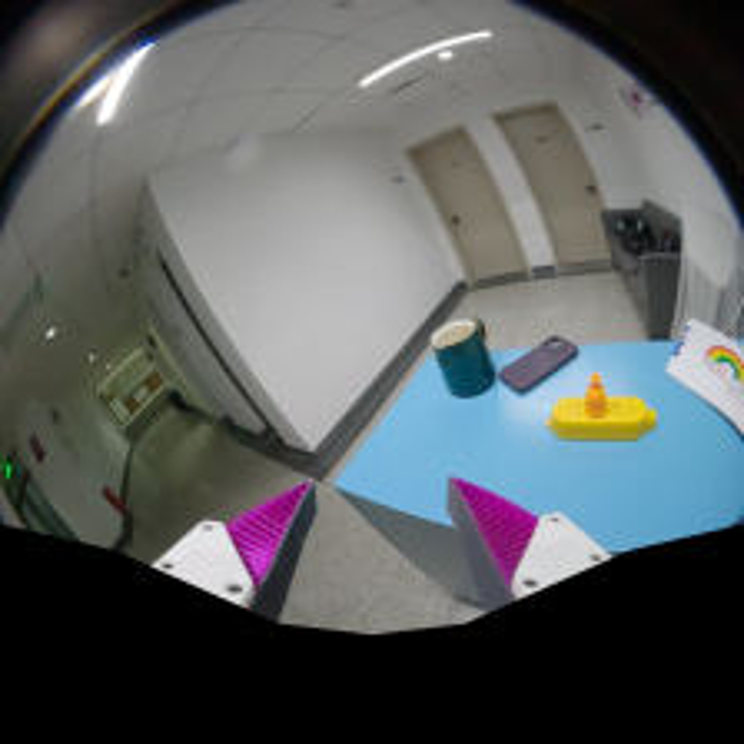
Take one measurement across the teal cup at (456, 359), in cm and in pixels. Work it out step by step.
Real span ≈ 8.4 cm
Edges: (439, 363), (485, 354)
Span in the image = √((485 - 439)² + (363 - 354)²) = 47 px
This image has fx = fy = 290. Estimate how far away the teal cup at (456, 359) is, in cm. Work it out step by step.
Distance from the camera = focal length × real span / span in the image = 290 × 8.4 / 47 = 51.8 cm
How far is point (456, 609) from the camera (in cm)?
78.3
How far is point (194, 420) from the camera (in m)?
4.335
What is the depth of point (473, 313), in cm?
291.5
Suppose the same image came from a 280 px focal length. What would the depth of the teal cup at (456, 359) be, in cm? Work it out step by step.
Distance from the camera = focal length × real span / span in the image = 280 × 8.4 / 47 = 50.0 cm
